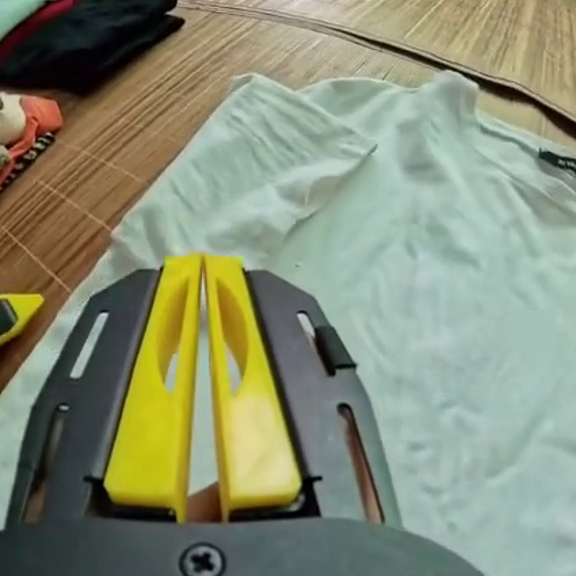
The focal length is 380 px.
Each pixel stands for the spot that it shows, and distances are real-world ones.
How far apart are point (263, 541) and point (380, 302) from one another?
0.232 meters

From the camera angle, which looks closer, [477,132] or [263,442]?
[263,442]

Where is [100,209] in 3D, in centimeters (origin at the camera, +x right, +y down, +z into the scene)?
(-17.2, -7.4, 31.6)

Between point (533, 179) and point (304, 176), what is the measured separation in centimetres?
22.1

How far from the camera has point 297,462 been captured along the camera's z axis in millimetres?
67

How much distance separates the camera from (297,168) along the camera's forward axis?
327 millimetres

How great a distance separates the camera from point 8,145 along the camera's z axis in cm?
34.1

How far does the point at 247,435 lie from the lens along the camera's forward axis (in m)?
0.069

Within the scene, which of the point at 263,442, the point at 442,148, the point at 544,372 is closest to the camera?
the point at 263,442

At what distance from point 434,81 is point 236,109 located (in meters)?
0.210

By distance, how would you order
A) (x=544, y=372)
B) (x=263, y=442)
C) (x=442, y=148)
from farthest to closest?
(x=442, y=148) > (x=544, y=372) > (x=263, y=442)

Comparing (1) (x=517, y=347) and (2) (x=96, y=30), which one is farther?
(2) (x=96, y=30)

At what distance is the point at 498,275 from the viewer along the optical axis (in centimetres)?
27.7

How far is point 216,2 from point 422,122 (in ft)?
1.422

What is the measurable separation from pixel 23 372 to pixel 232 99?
31.4 centimetres

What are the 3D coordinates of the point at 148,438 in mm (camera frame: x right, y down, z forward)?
(-26, 29, 65)

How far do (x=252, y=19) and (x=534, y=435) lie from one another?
1.937ft

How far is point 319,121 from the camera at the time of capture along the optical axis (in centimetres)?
34.7

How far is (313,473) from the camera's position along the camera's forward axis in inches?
2.54

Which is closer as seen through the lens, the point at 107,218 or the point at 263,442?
the point at 263,442

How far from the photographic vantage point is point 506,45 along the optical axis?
1.456ft

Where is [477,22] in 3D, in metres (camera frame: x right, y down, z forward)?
(0.321, -0.407, 0.481)

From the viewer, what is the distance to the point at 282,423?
0.073 meters
